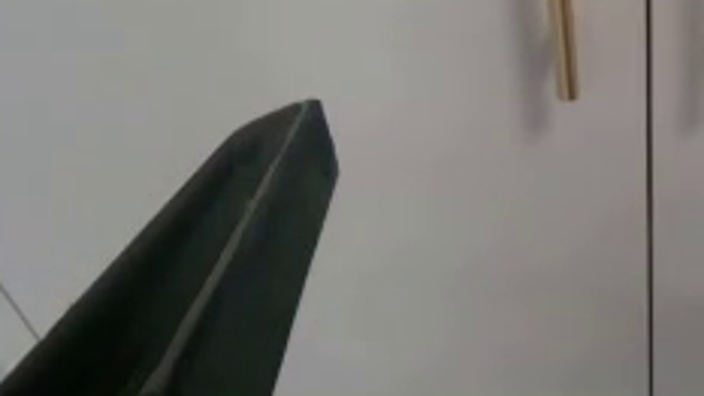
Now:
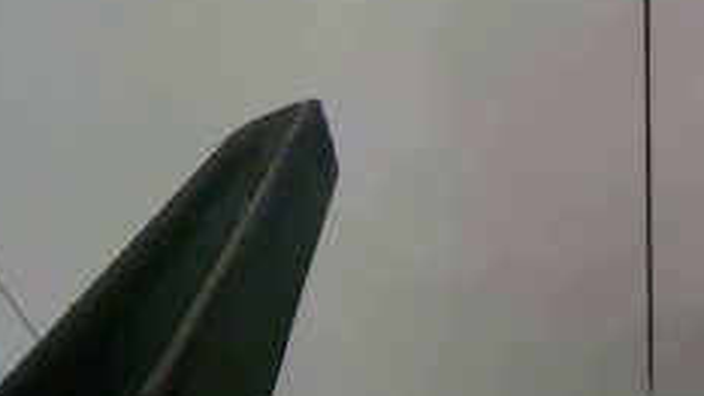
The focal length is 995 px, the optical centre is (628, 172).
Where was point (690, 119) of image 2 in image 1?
[690, 281]
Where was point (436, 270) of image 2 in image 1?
[467, 390]
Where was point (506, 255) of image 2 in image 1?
[528, 380]
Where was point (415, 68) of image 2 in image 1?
[454, 241]
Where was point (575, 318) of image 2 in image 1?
out of view
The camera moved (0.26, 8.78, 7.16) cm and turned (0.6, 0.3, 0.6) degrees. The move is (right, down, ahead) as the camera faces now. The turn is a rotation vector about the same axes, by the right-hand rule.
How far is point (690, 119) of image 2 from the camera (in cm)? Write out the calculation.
Match in image 1: (690, 281)
Lens distortion: small
With the camera's turn undone = (690, 281) rotated by (-0.6, -0.3, -0.6) degrees = (686, 291)
Parallax in y = 291 - 119 = 172 px
Pixels from centre = 291 - 172 = 119 px
Depth = (focal length × move down - pixels from centre × move ahead) / parallax = (995 × 8.78 - 119 × 7.16) / 172 = (8736.1 - 852.04) / 172 = 7884.06 / 172 = 45.8 cm
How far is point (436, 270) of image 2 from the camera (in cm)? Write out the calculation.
Match in image 1: (467, 390)
Lens distortion: small
With the camera's turn undone = (467, 390) rotated by (-0.6, -0.3, -0.6) degrees = (464, 403)
Parallax in y = 403 - 270 = 133 px
Pixels from centre = 403 - 172 = 231 px
Depth = (focal length × move down - pixels from centre × move ahead) / parallax = (995 × 8.78 - 231 × 7.16) / 133 = (8736.1 - 1653.96) / 133 = 7082.14 / 133 = 53.2 cm
